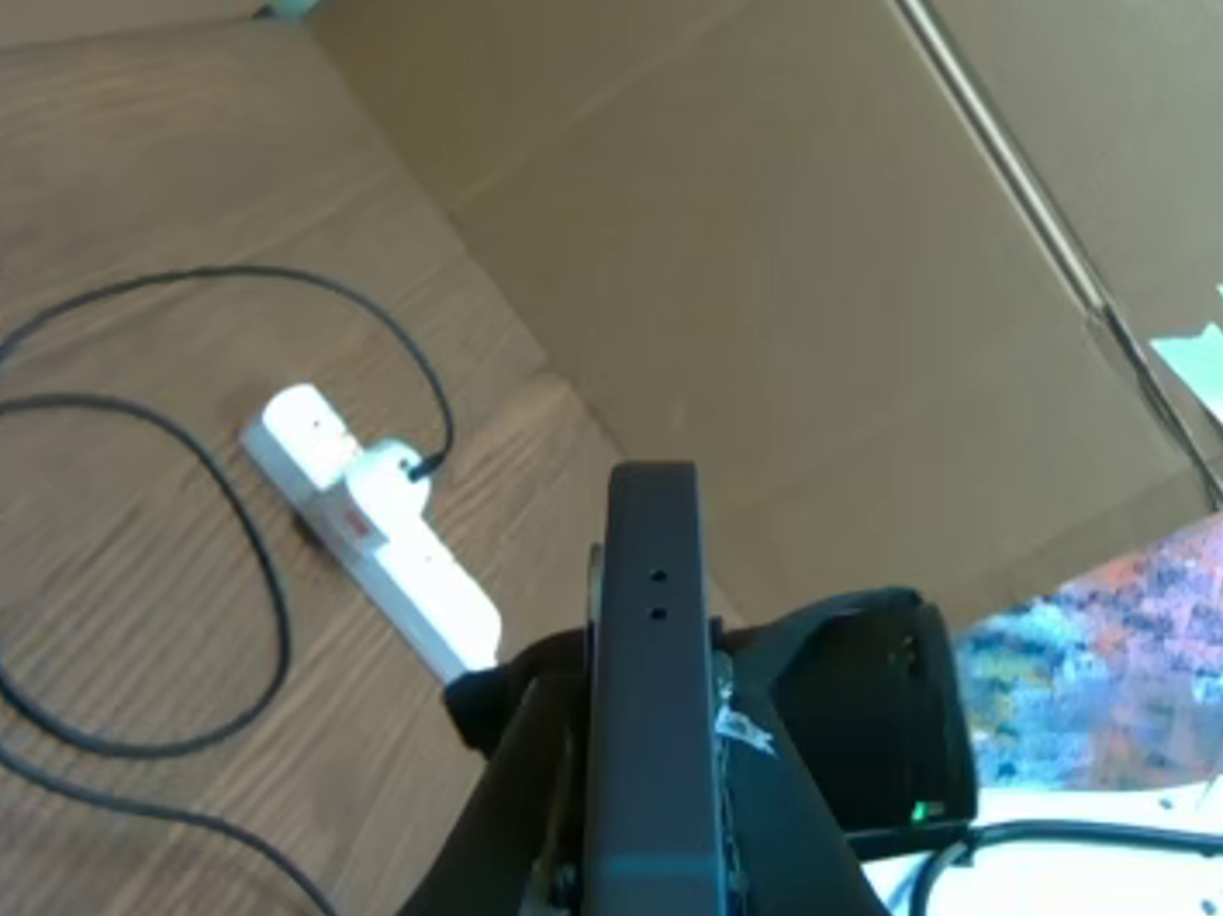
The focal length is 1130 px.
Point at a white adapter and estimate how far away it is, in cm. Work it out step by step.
Position in the image: (347, 485)
Opposite edges: (345, 564), (427, 494)
Size in pixels = √((427 - 345)² + (564 - 494)²) = 108 px
Physical size ≈ 6.3 cm
Depth = focal length × physical size / size in pixels = 1130 × 6.3 / 108 = 65.9 cm
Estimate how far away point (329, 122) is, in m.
0.943
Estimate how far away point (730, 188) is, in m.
0.970
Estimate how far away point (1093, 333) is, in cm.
95.5
